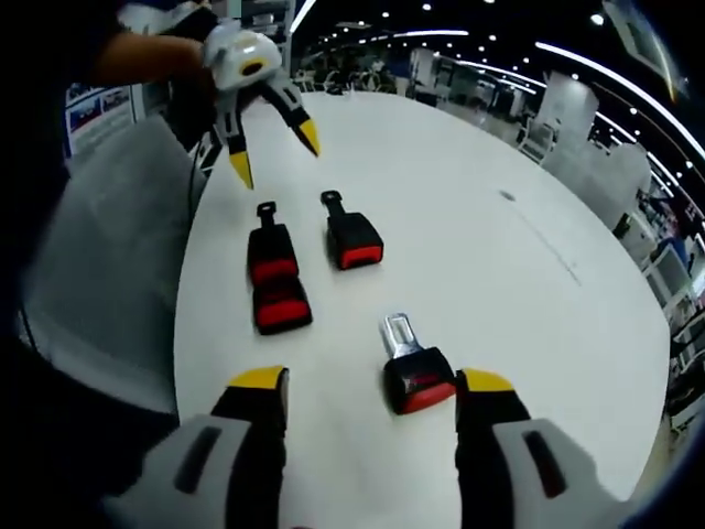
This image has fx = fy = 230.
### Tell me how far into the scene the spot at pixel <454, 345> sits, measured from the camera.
The camera is 20.8 cm from the spot at pixel <454, 345>.

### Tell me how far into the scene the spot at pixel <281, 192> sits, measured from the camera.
The camera is 34.9 cm from the spot at pixel <281, 192>.

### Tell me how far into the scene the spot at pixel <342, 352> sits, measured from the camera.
The camera is 19.7 cm from the spot at pixel <342, 352>.

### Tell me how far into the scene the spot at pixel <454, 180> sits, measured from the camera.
The camera is 44.4 cm from the spot at pixel <454, 180>.

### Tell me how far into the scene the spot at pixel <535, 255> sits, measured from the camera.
The camera is 31.8 cm from the spot at pixel <535, 255>.

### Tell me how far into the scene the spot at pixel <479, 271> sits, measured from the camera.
The camera is 27.6 cm from the spot at pixel <479, 271>.

